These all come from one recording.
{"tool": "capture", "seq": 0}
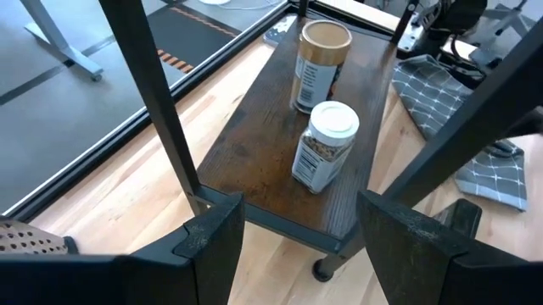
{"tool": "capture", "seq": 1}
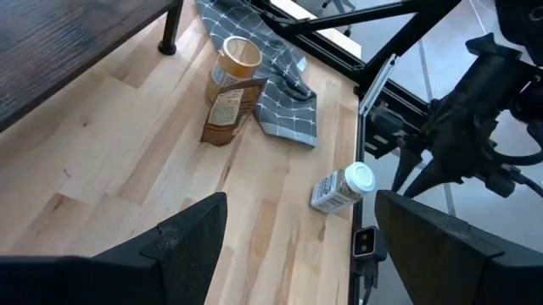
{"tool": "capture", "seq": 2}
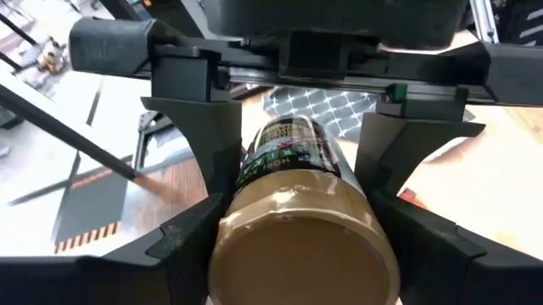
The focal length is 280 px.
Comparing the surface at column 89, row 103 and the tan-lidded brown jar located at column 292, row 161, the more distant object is the surface at column 89, row 103.
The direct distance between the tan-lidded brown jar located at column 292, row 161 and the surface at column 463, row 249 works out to 2.2 inches.
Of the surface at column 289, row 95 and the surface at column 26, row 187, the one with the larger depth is the surface at column 26, row 187.
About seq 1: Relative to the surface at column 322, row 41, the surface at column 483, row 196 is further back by 62.0 inches.
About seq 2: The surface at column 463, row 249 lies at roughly 2.4 inches from the camera.
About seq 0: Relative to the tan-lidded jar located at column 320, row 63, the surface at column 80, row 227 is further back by 2.7 inches.
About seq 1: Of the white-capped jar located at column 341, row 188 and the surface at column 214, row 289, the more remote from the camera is the white-capped jar located at column 341, row 188.
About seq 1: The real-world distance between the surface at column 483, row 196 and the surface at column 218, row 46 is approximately 103.2 inches.
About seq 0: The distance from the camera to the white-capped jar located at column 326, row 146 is 10.6 inches.
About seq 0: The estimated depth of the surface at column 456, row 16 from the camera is 21.5 inches.
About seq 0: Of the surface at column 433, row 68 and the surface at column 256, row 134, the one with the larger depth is the surface at column 433, row 68.
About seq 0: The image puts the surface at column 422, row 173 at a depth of 6.0 inches.
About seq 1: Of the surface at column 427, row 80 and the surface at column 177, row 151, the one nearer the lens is the surface at column 177, row 151.
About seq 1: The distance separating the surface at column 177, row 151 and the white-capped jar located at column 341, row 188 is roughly 9.5 inches.
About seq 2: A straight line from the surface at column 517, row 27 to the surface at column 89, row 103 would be 123.7 inches long.
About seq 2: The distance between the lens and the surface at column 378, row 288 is 3.2 inches.
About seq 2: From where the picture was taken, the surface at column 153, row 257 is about 2.3 inches away.
